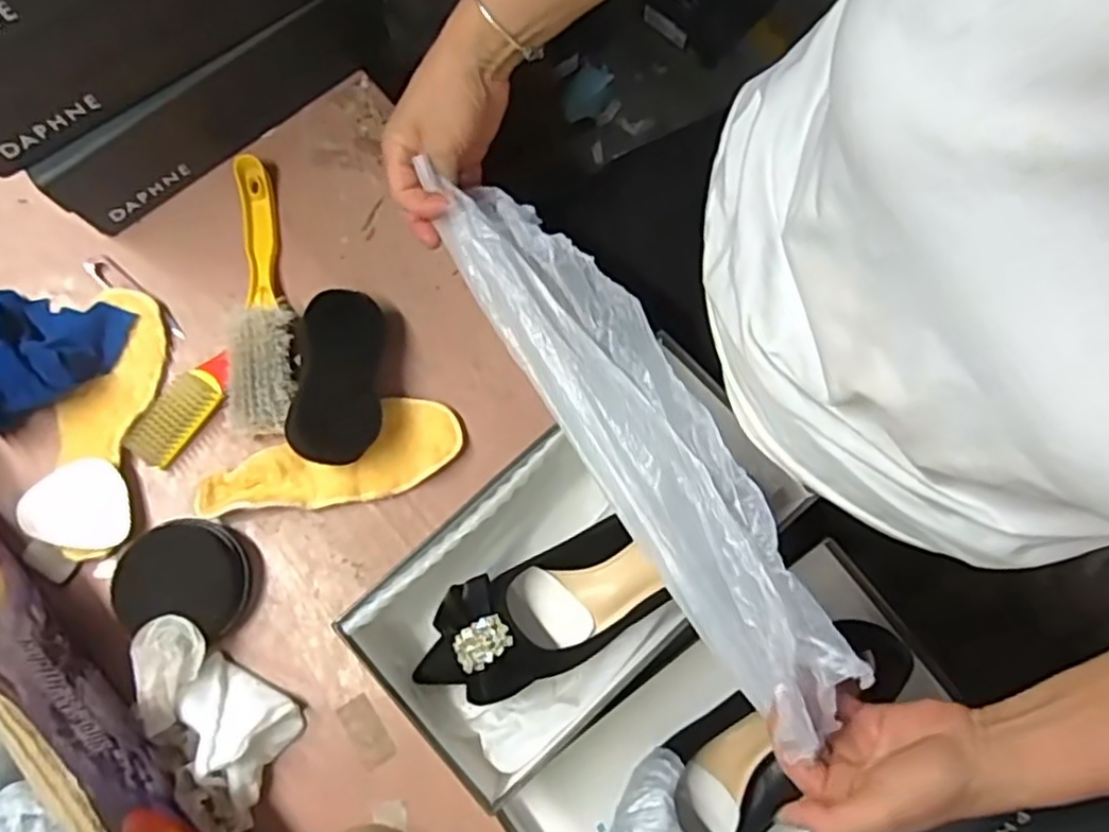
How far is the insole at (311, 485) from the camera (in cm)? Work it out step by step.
Edge pixels: (197, 515), (455, 410)
Actual span across the view ≈ 21.3 cm
Span in the image = √((455 - 197)² + (515 - 410)²) = 279 px
Focal length ≈ 760 px
Distance = focal length · actual span / span in the image = 760 · 21.3 / 279 = 58.0 cm
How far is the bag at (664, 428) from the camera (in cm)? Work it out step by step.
Edge pixels: (418, 157), (814, 754)
Actual span across the view ≈ 45.0 cm
Span in the image = √((814 - 418)² + (754 - 157)²) = 716 px
Distance = focal length · actual span / span in the image = 760 · 45.0 / 716 = 47.8 cm
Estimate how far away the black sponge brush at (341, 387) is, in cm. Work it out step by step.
Edge pixels: (352, 290), (328, 465)
Actual span across the view ≈ 13.5 cm
Span in the image = √((352 - 328)² + (465 - 290)²) = 177 px
Distance = focal length · actual span / span in the image = 760 · 13.5 / 177 = 58.0 cm
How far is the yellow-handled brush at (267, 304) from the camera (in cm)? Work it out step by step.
Edge pixels: (258, 156), (256, 436)
Actual span across the view ≈ 22.2 cm
Span in the image = √((258 - 256)² + (436 - 156)²) = 280 px
Distance = focal length · actual span / span in the image = 760 · 22.2 / 280 = 60.3 cm
